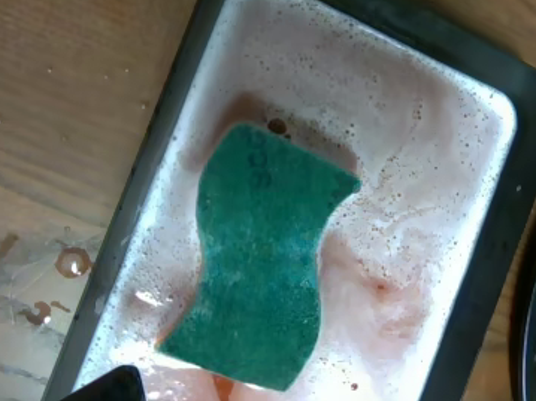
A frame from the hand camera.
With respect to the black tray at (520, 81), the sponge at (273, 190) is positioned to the left in the frame.
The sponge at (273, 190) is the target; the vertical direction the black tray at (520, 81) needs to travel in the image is down.
